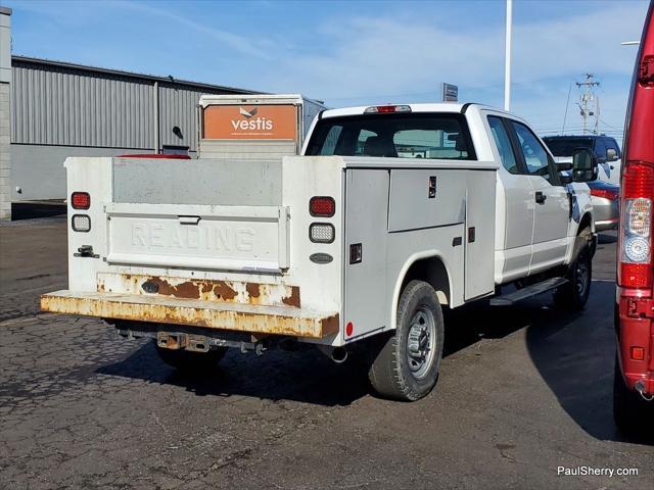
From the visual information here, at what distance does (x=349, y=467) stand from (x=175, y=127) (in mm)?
38806

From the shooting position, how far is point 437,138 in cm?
723

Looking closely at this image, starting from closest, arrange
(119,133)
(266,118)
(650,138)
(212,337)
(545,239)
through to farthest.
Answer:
(650,138), (212,337), (545,239), (266,118), (119,133)

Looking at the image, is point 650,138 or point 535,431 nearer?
point 650,138

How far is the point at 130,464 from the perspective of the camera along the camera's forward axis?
459 cm

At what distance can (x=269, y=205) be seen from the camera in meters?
5.00

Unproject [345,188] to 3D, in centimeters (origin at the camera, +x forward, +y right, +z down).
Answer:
(472, 11, -33)

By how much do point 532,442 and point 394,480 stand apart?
1.12 meters

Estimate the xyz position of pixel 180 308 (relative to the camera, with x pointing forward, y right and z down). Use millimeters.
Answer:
(5113, -936, 408)

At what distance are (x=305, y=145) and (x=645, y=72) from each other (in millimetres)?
3824

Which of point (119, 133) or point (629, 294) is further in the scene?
point (119, 133)

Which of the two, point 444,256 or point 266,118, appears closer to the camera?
point 444,256

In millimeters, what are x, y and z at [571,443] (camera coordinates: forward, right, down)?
(4984, 1523, 1237)

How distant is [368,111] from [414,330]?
98.3 inches

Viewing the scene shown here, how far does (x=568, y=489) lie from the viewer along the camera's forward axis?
427 centimetres

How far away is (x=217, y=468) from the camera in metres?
4.54

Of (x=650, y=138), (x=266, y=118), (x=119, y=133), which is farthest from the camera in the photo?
(x=119, y=133)

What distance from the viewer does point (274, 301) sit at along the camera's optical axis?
5.04 m

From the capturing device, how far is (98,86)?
38.1m

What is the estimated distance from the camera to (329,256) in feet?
15.7

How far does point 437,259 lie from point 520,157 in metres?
2.27

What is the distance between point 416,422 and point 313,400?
0.88 metres

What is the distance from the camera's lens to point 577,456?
475 cm
